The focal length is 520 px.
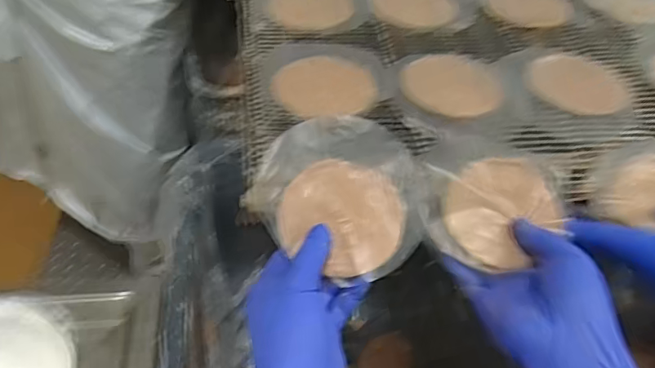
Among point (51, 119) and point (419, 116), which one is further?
point (51, 119)

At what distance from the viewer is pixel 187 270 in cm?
53.8

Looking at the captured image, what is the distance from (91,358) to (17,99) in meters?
0.587

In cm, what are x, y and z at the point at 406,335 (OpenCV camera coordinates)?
(10.8, 21.2, 73.9)

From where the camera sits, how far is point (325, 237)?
0.368m

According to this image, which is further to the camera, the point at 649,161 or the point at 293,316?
the point at 649,161

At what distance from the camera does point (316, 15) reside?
0.540m

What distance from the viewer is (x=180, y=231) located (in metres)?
0.565

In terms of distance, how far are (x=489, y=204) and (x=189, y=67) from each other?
57.0 centimetres

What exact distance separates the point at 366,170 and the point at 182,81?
0.529 m

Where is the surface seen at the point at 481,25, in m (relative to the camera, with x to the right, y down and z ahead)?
(0.158, -0.164, 0.557)

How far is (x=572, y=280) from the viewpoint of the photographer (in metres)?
0.338

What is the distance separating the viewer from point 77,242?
127.8 cm

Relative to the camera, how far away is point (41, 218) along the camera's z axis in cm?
199.6

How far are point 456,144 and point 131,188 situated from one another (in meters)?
0.739

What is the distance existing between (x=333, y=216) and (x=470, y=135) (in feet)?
0.447

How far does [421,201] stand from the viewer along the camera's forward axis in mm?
389

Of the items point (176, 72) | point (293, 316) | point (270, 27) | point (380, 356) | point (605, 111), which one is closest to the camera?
point (293, 316)

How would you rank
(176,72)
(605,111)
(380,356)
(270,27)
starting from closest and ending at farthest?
1. (605,111)
2. (270,27)
3. (380,356)
4. (176,72)

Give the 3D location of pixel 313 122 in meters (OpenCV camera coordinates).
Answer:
(-0.011, -0.045, 0.387)

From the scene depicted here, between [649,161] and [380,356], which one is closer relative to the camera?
[649,161]

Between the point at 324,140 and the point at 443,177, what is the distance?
9.3cm

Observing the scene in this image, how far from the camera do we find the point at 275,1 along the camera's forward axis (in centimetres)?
55.6
